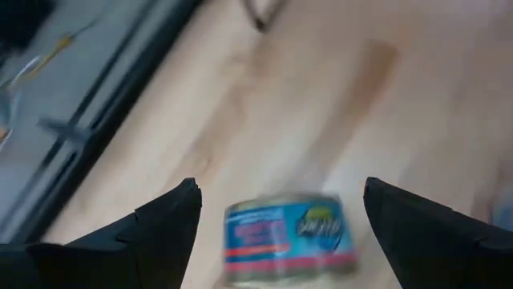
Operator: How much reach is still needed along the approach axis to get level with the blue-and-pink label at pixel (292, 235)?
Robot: 19 millimetres.
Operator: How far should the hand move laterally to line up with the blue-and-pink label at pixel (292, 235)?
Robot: Estimate: 8 millimetres right.
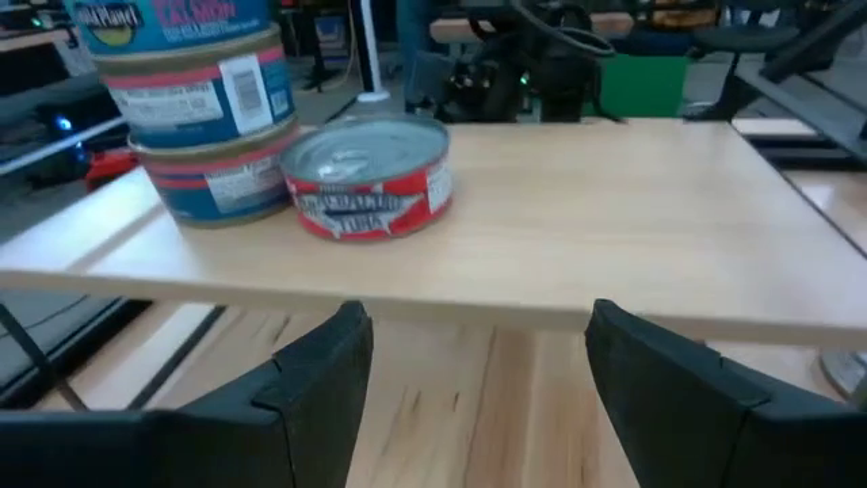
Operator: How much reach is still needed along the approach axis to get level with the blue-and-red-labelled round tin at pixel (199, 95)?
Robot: 96 millimetres.
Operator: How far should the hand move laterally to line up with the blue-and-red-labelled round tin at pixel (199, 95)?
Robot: Estimate: 110 millimetres left.
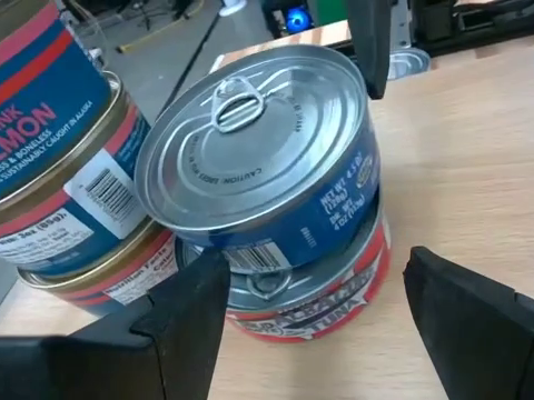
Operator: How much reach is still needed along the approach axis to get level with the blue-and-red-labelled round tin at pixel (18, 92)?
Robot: 7 millimetres.
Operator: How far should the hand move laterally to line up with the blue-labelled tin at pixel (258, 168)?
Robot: Estimate: 16 millimetres left.
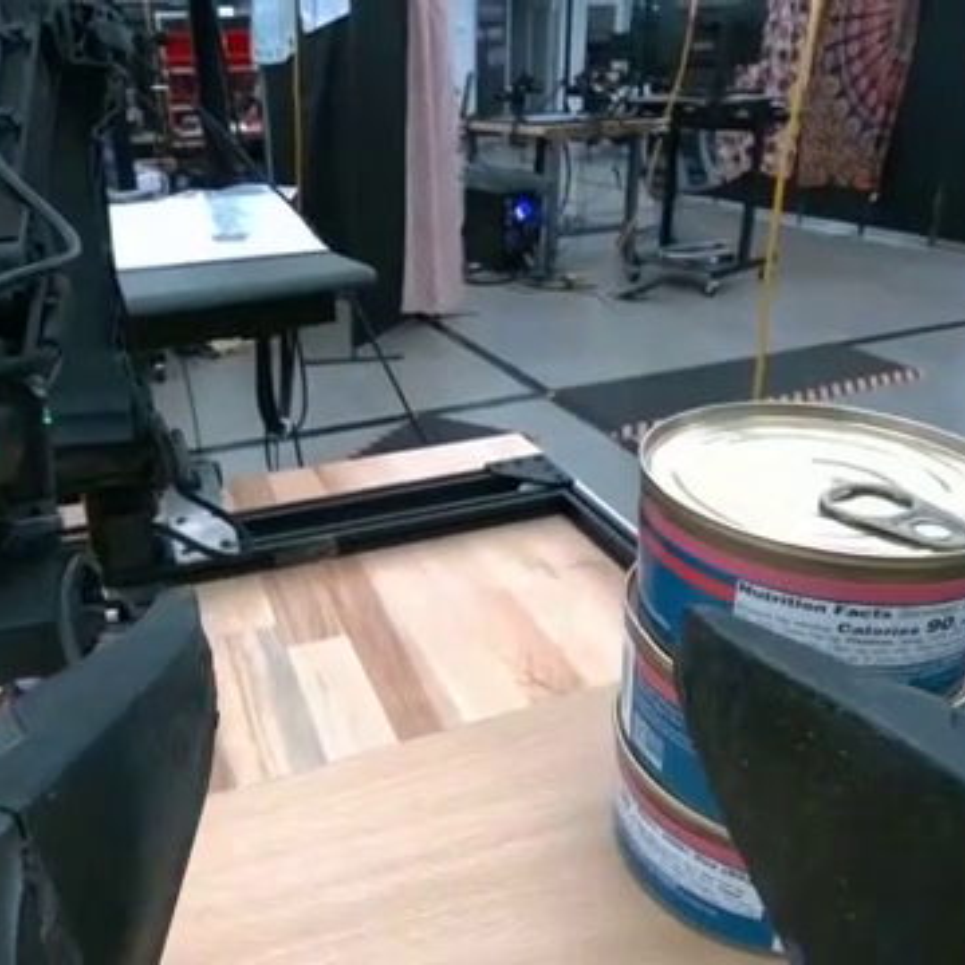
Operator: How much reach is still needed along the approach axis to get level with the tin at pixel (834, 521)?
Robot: 74 millimetres.
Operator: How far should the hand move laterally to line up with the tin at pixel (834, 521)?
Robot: Estimate: 88 millimetres right.
